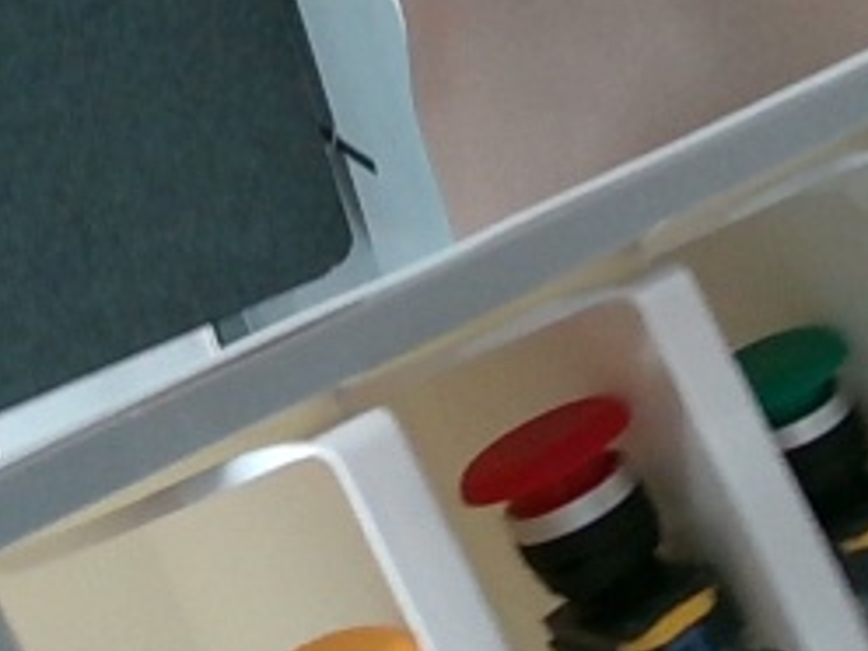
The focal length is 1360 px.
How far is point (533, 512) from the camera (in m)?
0.27
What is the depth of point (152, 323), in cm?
276.7
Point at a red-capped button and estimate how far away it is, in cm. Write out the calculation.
Position in the image: (551, 460)
Edges: (465, 502), (631, 419)
Span in the image = sqrt((631 - 465)^2 + (502 - 419)^2) = 186 px
Real span ≈ 3.7 cm
Distance = focal length * real span / span in the image = 1360 * 3.7 / 186 = 27.1 cm
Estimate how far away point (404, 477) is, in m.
0.21
